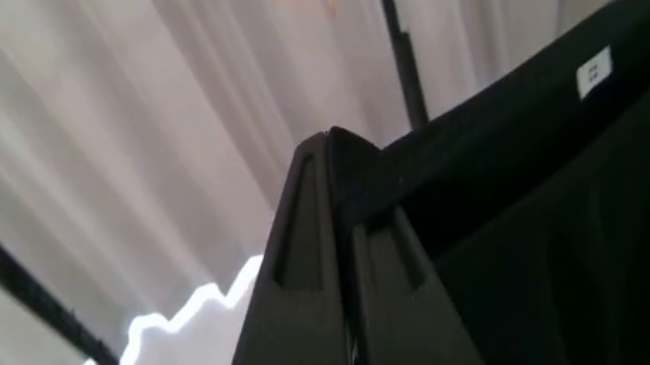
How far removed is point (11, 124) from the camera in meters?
1.024

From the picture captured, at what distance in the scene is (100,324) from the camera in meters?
1.382

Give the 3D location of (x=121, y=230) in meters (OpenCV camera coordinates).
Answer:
(-0.584, 0.138, 1.285)

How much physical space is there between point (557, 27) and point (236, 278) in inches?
55.95

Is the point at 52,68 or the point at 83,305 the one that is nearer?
the point at 52,68

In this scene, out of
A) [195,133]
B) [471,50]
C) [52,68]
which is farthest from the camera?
[471,50]

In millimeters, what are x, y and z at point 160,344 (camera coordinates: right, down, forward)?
(-500, 490, 1376)

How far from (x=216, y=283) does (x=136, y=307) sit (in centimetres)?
26.0

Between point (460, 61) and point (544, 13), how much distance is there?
14.69 inches

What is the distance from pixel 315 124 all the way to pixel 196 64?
1.333 ft

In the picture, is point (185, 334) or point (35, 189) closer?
point (35, 189)

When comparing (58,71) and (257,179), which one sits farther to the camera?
(257,179)

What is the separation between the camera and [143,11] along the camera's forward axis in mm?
1045

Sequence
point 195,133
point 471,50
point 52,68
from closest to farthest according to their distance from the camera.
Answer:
point 52,68, point 195,133, point 471,50

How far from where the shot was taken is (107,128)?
1.132 meters

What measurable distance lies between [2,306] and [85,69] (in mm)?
711

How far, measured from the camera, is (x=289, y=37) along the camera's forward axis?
1.245 m

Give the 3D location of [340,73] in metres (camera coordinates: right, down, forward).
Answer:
(0.044, -0.325, 1.367)

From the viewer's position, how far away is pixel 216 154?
1.321 m

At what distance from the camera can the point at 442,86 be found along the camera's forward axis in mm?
1570

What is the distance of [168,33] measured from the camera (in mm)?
1097

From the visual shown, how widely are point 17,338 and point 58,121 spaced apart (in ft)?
2.274

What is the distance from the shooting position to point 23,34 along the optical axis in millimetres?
946
